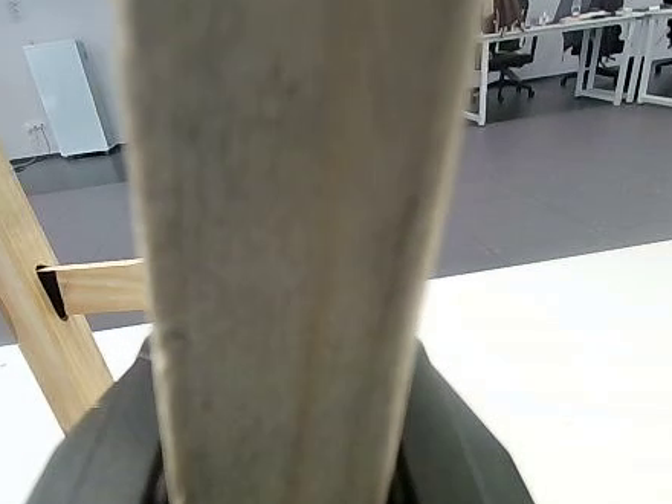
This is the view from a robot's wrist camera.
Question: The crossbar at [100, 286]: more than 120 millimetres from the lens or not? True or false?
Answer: true

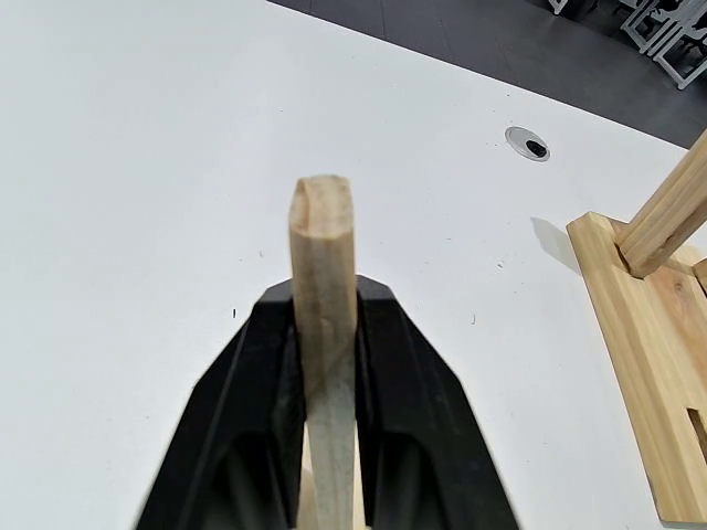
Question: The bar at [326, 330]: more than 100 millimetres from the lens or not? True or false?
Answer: false

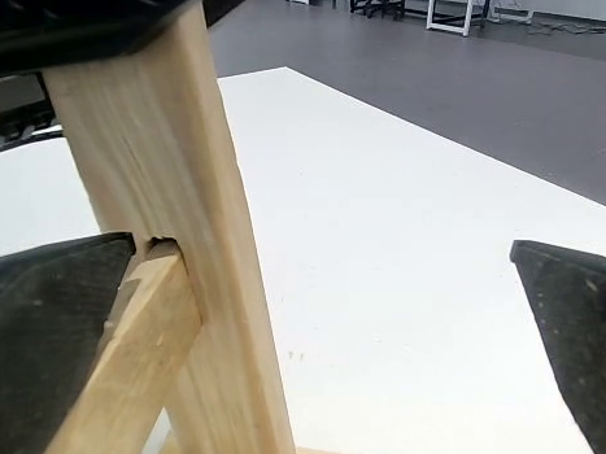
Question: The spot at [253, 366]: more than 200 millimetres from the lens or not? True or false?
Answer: false

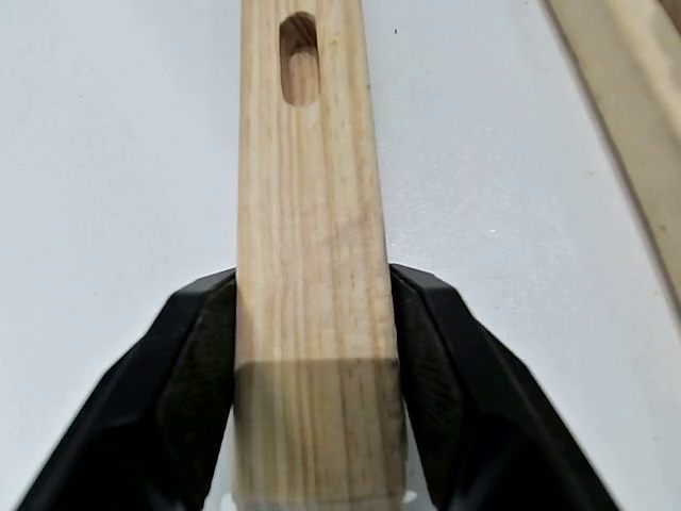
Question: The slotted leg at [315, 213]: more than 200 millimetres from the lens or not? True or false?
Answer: false

